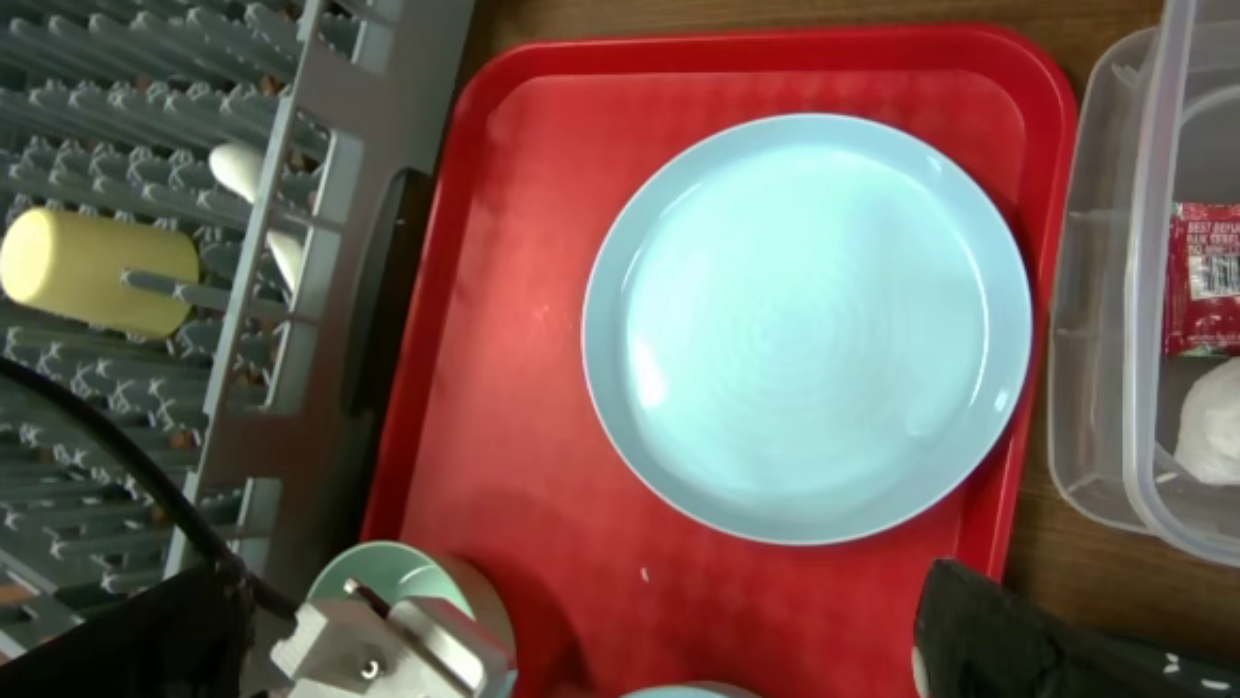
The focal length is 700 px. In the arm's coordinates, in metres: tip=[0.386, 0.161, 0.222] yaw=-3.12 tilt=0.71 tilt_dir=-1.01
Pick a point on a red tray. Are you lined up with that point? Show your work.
Red tray: at (649, 600)
Going straight down, the gripper lands at: (797, 497)
Offset right in the image ≈ -0.070 m
Offset up in the image ≈ -0.049 m
Image right, in the arm's axes = (cos(yaw), sin(yaw)) = (cos(-3.12), sin(-3.12)) = (-1.000, -0.022)
Image up, in the arm's axes = (-sin(yaw), cos(yaw)) = (0.022, -1.000)
Move = offset right × image right + offset up × image up = -0.070 × (-1.000, -0.022) + (-0.049) × (0.022, -1.000) = (0.069, 0.051) m
New position = tip + move = (0.386, 0.161) + (0.069, 0.051) = (0.455, 0.212) m
Length of the move = √(0.069² + 0.051²) = 0.086 m
Lined up (within 0.02 m)? 0.086 ≥ 0.02, so no
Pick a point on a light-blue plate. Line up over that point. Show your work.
Light-blue plate: at (807, 316)
Going straight down, the gripper lands at: (797, 497)
Offset right in the image ≈ 0.007 m
Offset up in the image ≈ 0.079 m
Image right, in the arm's axes = (cos(yaw), sin(yaw)) = (cos(-3.12), sin(-3.12)) = (-1.000, -0.022)
Image up, in the arm's axes = (-sin(yaw), cos(yaw)) = (0.022, -1.000)
Move = offset right × image right + offset up × image up = 0.007 × (-1.000, -0.022) + 0.079 × (0.022, -1.000) = (-0.005, -0.079) m
New position = tip + move = (0.386, 0.161) + (-0.005, -0.079) = (0.381, 0.082) m
Length of the move = √((-0.005)² + (-0.079)²) = 0.079 m
Lined up before moving (within 0.02 m)? 0.079 ≥ 0.02, so no
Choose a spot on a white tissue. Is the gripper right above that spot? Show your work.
White tissue: at (1223, 453)
Going straight down, the gripper lands at: (797, 497)
Offset right in the image ≈ 0.134 m
Offset up in the image ≈ 0.019 m
Image right, in the arm's axes = (cos(yaw), sin(yaw)) = (cos(-3.12), sin(-3.12)) = (-1.000, -0.022)
Image up, in the arm's axes = (-sin(yaw), cos(yaw)) = (0.022, -1.000)
Move = offset right × image right + offset up × image up = 0.134 × (-1.000, -0.022) + 0.019 × (0.022, -1.000) = (-0.134, -0.022) m
New position = tip + move = (0.386, 0.161) + (-0.134, -0.022) = (0.252, 0.139) m
Length of the move = √((-0.134)² + (-0.022)²) = 0.136 m
Lined up (within 0.02 m)? 0.136 ≥ 0.02, so no
